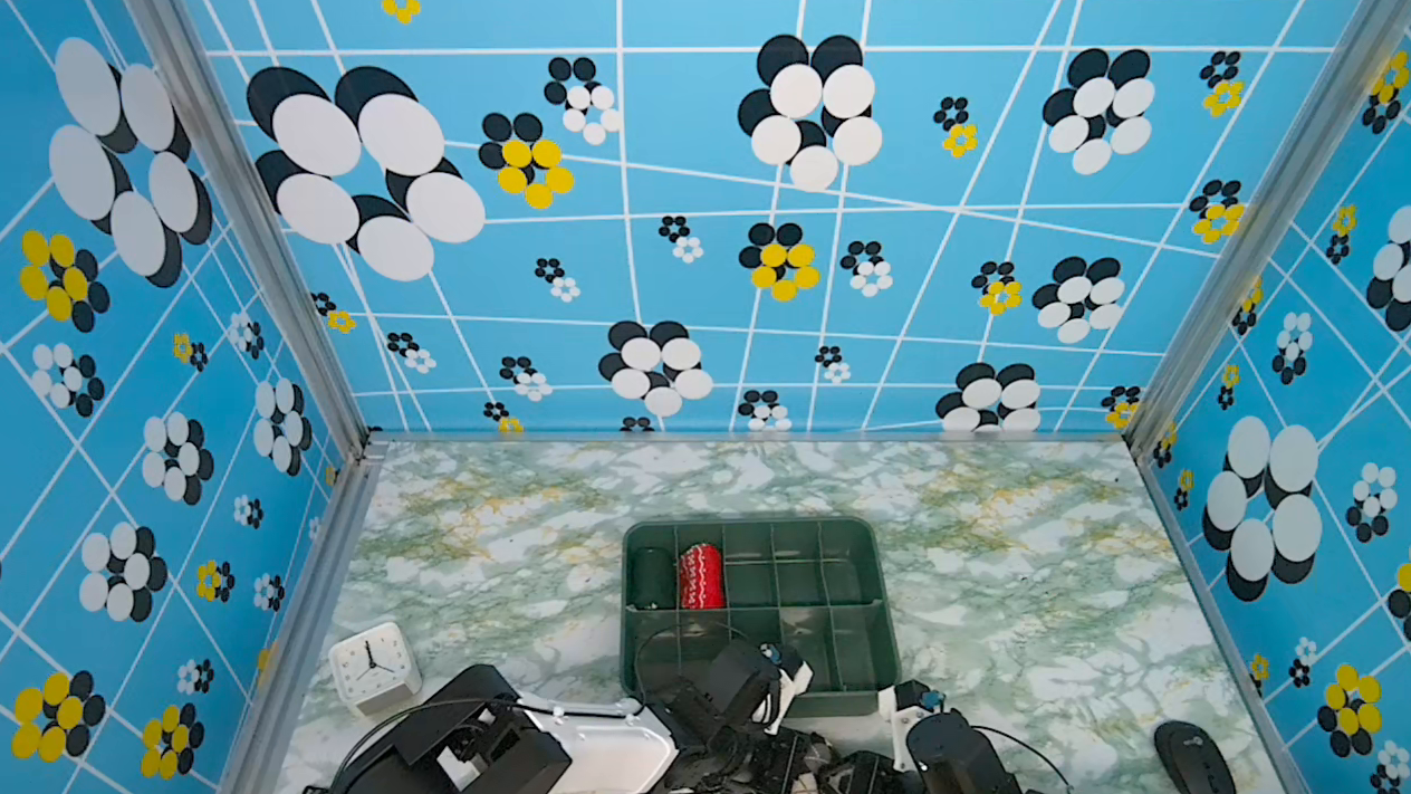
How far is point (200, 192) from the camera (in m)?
0.90
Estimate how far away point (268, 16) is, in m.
0.82
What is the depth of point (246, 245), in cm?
97.6
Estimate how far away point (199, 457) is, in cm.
90.5
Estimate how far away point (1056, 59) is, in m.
0.86
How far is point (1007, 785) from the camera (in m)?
0.69
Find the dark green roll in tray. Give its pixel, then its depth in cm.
(652, 573), 100.7 cm
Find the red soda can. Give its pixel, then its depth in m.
(702, 568), 1.006 m
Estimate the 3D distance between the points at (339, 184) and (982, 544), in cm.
91.5
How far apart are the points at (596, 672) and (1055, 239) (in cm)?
77.2
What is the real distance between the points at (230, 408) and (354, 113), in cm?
38.3
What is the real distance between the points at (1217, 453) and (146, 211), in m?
1.28
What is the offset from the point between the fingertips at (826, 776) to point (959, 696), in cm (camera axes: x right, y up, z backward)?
17.1, 6.5, -9.2
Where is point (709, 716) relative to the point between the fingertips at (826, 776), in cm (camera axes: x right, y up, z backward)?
-12.7, 10.0, 14.3
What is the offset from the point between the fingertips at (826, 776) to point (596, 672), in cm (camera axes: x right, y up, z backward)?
-25.8, 9.0, -10.5
